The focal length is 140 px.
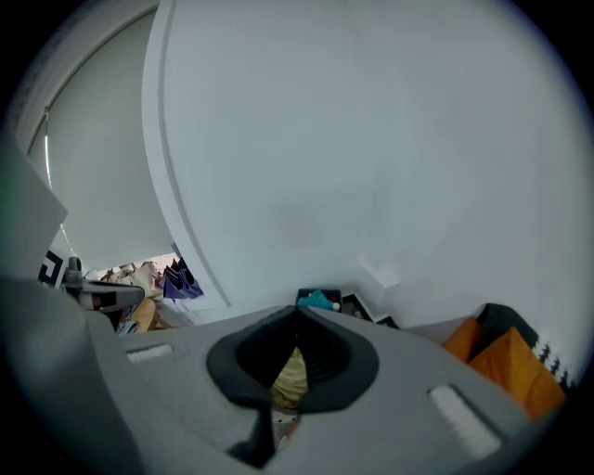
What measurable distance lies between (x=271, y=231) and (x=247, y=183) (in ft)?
0.786

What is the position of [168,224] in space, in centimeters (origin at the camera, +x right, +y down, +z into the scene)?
(-59.2, -5.6, 50.4)

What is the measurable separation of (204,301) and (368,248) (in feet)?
3.398

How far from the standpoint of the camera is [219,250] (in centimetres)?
63.2

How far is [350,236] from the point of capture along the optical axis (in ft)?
2.449

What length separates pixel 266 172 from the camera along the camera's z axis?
53.8 centimetres

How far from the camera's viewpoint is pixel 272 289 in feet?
2.605

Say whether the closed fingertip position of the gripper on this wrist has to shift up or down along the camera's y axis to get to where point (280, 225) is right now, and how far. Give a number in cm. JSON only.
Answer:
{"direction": "up", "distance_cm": 10.2}

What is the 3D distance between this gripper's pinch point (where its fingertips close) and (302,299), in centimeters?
71.4

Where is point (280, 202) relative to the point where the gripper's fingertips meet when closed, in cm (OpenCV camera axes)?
(-7.0, -20.1, 49.6)

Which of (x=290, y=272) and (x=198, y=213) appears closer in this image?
(x=198, y=213)

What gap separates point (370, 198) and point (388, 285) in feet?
1.509

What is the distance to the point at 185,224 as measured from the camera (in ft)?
1.738

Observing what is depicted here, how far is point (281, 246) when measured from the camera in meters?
0.688

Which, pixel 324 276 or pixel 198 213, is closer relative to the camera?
pixel 198 213

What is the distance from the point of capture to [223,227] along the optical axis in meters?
0.594

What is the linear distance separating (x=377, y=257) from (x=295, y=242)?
481mm

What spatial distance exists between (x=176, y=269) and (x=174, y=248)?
0.184m

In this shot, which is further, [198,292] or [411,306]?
[198,292]

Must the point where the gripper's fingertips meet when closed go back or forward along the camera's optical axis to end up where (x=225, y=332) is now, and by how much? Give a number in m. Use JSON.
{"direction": "back", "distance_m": 0.048}

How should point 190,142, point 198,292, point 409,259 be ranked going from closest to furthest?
point 190,142
point 409,259
point 198,292

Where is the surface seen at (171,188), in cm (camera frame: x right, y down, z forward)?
(-53.8, -20.2, 45.7)

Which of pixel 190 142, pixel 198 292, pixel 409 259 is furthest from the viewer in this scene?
pixel 198 292

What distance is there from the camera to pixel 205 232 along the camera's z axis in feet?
1.915

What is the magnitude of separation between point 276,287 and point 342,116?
93.2 cm

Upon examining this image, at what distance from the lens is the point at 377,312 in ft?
2.394

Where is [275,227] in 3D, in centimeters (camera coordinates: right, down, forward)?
(-10.7, -4.0, 64.4)
